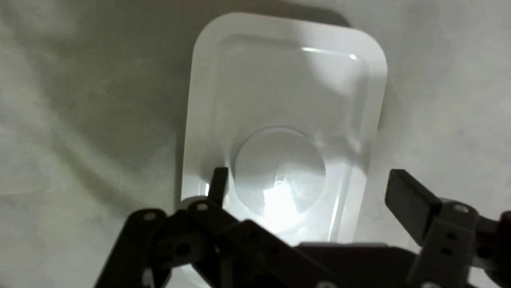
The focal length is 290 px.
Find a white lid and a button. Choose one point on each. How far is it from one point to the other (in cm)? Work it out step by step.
White lid: at (276, 88), depth ≈ 18.3 cm
Button: at (279, 171), depth ≈ 18.7 cm
Offset in the image plane ≈ 5.2 cm
Depth offset = 18.7 − 18.3 = 0.4 cm
Distance = √(offset in the image plane² + depth offset²) = √(5.2² + 0.4²) = 5.2 cm
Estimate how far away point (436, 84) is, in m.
0.198
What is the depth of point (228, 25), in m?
0.164
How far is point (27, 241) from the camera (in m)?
0.205
